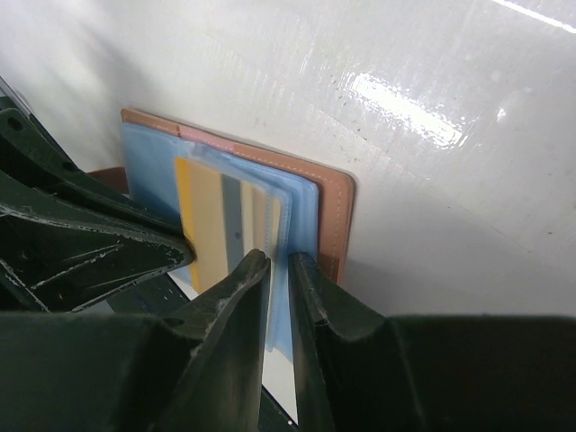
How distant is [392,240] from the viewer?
123mm

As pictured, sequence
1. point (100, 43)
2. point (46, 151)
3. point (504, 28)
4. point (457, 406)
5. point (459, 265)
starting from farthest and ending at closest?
point (100, 43), point (46, 151), point (459, 265), point (504, 28), point (457, 406)

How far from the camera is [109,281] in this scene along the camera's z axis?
0.630ft

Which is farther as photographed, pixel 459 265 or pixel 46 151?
pixel 46 151

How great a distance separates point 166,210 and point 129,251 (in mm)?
34

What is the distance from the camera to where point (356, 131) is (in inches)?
4.69

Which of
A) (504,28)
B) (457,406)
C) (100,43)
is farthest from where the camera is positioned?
(100,43)

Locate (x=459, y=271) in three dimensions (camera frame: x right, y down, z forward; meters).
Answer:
(0.055, 0.018, 0.111)

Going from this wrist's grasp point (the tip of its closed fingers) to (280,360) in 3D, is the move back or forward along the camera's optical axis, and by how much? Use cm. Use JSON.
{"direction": "forward", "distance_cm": 4.2}

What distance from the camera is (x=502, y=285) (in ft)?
0.339

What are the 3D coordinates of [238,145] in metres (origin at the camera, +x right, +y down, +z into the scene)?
(-0.021, -0.030, 0.156)

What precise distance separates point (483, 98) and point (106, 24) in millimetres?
205

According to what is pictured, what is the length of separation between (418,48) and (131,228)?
15.5 cm

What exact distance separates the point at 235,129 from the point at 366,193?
0.224ft

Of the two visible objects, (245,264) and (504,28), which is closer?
(504,28)

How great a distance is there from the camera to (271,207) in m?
0.145

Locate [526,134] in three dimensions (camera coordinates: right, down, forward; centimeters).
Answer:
(6.1, -2.0, 8.8)

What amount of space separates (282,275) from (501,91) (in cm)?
10.7

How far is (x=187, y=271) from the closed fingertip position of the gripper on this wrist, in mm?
96

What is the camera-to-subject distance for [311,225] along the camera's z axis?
0.138 m

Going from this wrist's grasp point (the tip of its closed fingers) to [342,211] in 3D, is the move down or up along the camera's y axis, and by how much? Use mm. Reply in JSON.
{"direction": "up", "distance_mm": 19}

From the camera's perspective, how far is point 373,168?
11.9 cm

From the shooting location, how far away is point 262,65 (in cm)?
13.6

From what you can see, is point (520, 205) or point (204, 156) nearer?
point (520, 205)

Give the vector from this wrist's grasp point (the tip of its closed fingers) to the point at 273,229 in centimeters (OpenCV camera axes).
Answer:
(-0.3, -1.2, 0.0)

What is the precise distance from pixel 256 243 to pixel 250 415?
81 mm

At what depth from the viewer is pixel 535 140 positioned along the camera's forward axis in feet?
0.286
